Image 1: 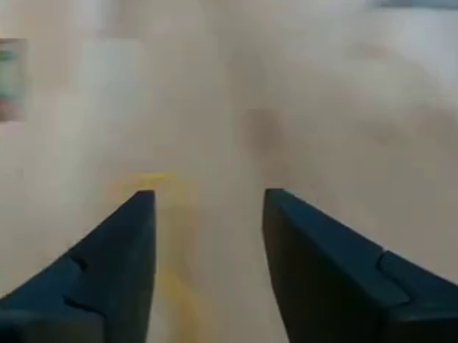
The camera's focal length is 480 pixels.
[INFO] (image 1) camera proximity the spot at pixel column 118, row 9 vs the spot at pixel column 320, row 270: the spot at pixel column 320, row 270
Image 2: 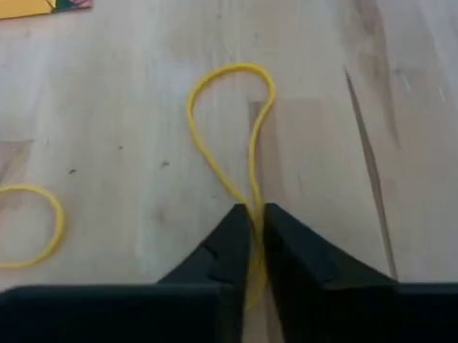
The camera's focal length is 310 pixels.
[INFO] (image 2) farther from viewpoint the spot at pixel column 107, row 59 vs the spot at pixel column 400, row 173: the spot at pixel column 107, row 59
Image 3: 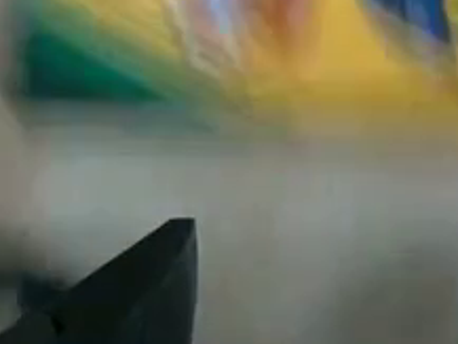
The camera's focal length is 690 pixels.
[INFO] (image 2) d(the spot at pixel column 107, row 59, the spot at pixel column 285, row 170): 86 millimetres
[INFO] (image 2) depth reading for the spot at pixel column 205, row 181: 109 millimetres
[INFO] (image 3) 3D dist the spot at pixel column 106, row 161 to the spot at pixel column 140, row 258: 42 millimetres
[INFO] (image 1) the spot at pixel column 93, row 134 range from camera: 239 millimetres
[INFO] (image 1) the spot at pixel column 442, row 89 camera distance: 316 millimetres
